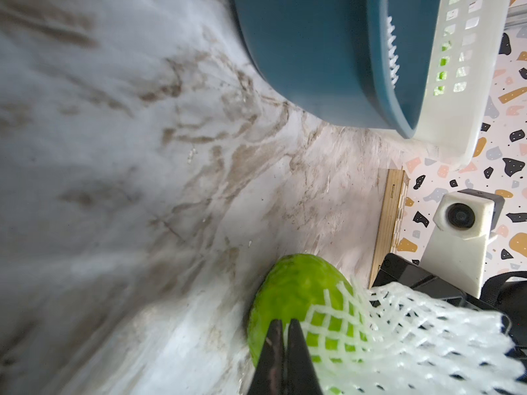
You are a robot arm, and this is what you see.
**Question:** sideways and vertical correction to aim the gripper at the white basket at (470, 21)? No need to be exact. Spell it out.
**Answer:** thirteen centimetres right, thirteen centimetres up

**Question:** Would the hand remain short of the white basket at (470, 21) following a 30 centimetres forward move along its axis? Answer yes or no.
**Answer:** no

